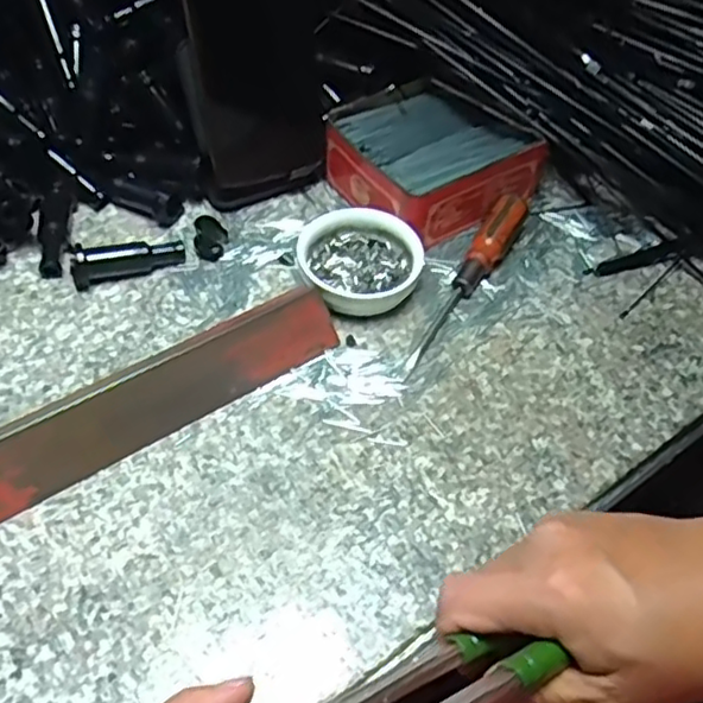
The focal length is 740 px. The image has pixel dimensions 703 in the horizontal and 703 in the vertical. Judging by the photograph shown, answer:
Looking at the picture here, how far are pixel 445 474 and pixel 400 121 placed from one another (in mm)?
256

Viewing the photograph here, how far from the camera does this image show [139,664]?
12.26 inches

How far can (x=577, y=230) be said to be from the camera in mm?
501

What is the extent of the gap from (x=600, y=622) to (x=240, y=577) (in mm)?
159

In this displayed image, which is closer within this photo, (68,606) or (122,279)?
(68,606)

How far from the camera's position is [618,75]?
0.503m

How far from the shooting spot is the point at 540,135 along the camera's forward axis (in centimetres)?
48.4

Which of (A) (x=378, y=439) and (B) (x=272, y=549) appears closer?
(B) (x=272, y=549)

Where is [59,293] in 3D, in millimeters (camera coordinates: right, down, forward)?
(-172, -34, 438)

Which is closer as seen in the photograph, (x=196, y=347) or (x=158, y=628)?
(x=158, y=628)

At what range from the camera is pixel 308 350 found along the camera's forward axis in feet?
1.366

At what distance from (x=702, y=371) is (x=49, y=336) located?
0.374m

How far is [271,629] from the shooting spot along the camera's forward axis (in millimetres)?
323

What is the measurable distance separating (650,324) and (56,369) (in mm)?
346

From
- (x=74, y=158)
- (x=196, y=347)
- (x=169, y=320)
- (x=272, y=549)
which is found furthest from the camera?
(x=74, y=158)

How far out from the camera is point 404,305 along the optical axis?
1.470 feet

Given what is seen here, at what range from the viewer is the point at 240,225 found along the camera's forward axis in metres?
0.485

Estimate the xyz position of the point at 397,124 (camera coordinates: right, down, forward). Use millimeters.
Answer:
(31, -155, 506)

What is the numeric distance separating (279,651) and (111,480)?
0.118m

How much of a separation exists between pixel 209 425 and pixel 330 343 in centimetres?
8.4

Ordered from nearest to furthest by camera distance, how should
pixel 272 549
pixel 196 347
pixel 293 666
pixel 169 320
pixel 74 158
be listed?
pixel 293 666
pixel 272 549
pixel 196 347
pixel 169 320
pixel 74 158

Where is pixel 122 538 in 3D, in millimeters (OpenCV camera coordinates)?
(-106, 87, 345)

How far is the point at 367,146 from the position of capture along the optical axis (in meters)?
0.483
